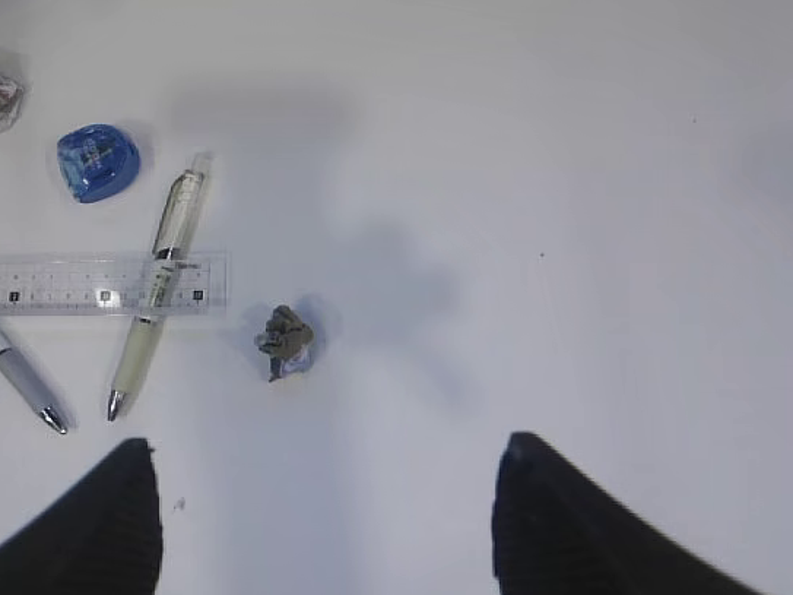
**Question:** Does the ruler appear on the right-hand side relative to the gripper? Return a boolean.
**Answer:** False

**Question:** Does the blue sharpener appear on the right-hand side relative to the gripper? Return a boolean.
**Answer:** False

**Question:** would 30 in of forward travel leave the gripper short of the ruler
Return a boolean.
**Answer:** False

